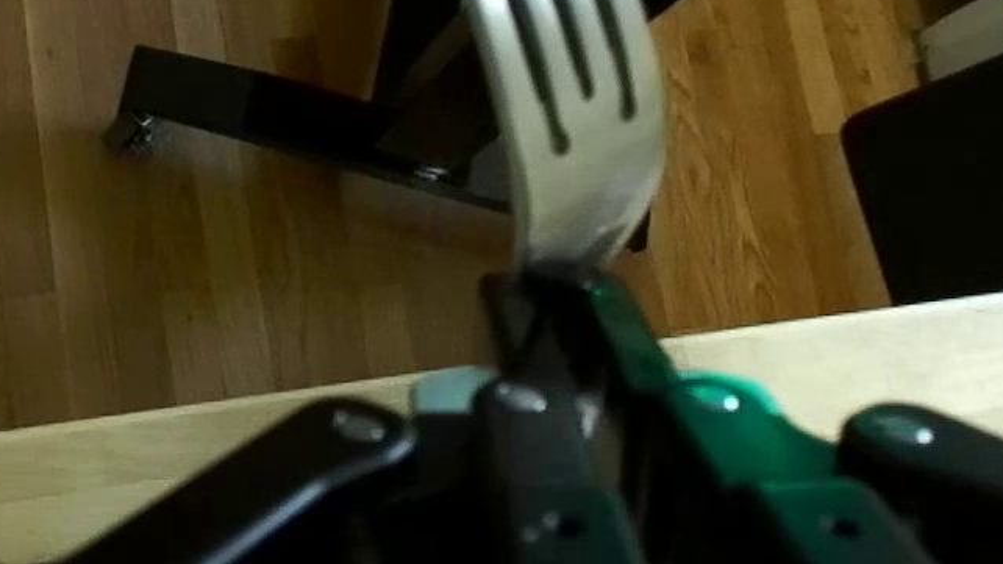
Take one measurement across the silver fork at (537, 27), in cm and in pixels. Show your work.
Actual size ≈ 2.2 cm
Edges: (476, 42), (639, 4)
Size in pixels = sqrt((639 - 476)^2 + (42 - 4)^2) = 167 px
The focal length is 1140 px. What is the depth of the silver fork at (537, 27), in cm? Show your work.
Distance from the camera = focal length * actual size / size in pixels = 1140 * 2.2 / 167 = 15.0 cm
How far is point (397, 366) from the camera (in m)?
1.336
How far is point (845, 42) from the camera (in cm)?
158.6
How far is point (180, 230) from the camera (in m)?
1.309
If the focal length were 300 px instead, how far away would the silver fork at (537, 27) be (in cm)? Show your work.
Distance from the camera = focal length * actual size / size in pixels = 300 * 2.2 / 167 = 4.0 cm
